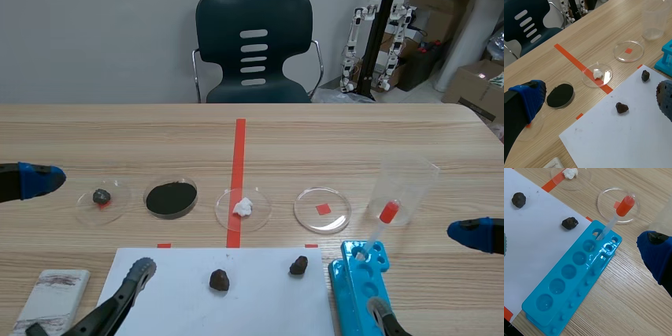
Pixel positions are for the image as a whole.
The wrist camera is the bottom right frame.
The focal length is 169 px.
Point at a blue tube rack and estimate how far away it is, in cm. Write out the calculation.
Position in the image: (572, 280)
Edge pixels: (536, 326), (597, 240)
Apparent span = sqrt((597 - 536)^2 + (326 - 240)^2) = 105 px
True span ≈ 13.0 cm
Depth = focal length * true span / apparent span = 169 * 13.0 / 105 = 20.9 cm
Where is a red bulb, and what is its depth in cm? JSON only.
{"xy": [625, 207], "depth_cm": 17.4}
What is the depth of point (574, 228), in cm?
32.5
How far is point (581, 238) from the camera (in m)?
0.237
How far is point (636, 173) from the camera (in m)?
0.420
